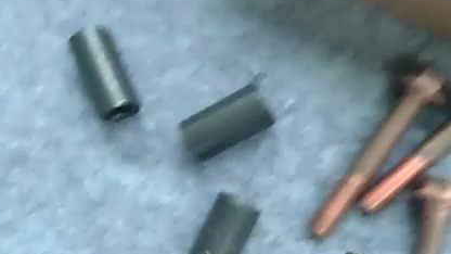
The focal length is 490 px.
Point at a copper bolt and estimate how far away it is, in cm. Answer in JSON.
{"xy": [424, 87], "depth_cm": 17.3}
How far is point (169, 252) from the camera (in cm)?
19.5
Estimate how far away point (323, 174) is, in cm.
19.0
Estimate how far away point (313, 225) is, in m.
0.185
